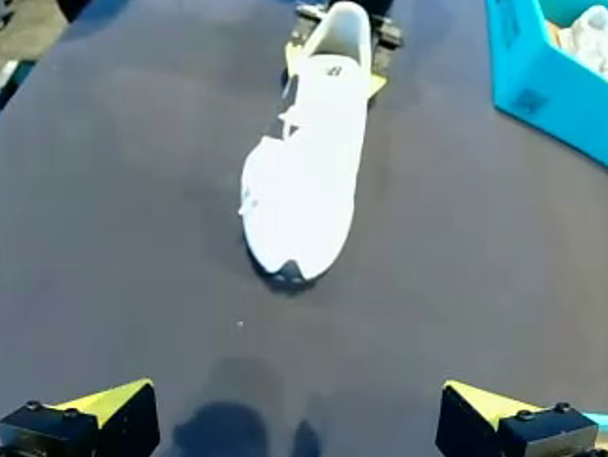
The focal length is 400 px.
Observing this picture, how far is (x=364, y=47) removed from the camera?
1.285ft

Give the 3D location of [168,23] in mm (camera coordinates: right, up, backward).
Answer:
(-191, 293, -487)

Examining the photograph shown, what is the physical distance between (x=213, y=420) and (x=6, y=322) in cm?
23.7

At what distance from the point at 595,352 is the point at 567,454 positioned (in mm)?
460

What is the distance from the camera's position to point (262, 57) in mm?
478

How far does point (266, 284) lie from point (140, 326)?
0.126 metres

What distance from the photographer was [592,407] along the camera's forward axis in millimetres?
360

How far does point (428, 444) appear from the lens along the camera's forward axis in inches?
12.96

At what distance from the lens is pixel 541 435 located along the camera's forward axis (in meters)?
0.067

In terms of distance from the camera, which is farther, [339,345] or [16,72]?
[16,72]

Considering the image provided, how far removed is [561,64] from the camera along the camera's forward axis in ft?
1.289

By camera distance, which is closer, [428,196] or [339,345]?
[339,345]

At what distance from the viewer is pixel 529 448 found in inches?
2.54

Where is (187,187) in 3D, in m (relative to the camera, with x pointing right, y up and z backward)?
(-0.120, 0.043, -0.396)

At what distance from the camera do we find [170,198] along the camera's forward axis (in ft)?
1.276

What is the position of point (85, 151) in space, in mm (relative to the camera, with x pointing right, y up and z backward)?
(-247, 90, -396)

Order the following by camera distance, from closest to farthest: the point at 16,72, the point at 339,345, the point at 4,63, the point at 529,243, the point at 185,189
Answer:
1. the point at 339,345
2. the point at 185,189
3. the point at 529,243
4. the point at 16,72
5. the point at 4,63

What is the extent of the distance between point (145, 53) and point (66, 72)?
0.114 m

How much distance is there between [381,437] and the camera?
328mm

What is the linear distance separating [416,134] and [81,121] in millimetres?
406

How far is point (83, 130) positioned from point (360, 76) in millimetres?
317

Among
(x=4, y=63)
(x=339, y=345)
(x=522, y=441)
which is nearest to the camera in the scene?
(x=522, y=441)
